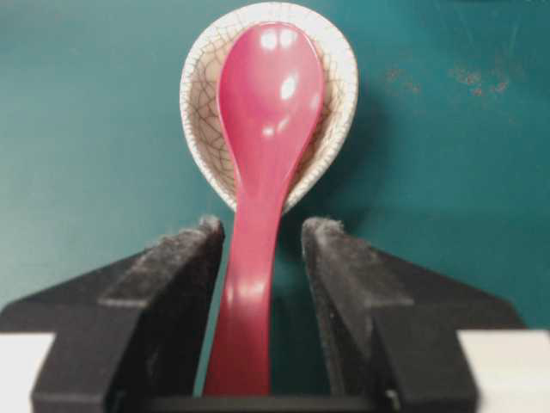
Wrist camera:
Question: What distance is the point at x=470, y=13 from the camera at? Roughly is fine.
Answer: Somewhere near 0.25 m.

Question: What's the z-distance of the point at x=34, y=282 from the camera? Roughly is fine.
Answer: Close to 0.20 m.

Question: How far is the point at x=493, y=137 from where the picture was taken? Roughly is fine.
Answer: About 0.22 m from the camera.

